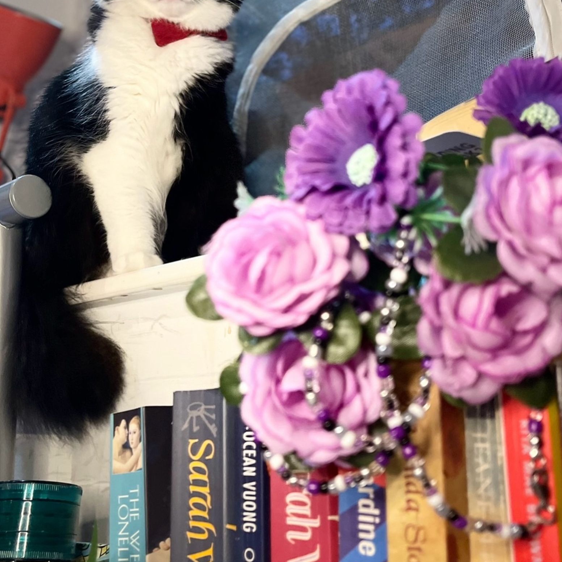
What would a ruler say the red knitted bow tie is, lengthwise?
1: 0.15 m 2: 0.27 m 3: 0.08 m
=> 3
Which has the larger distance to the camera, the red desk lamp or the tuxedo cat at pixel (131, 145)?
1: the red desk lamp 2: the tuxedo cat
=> 1
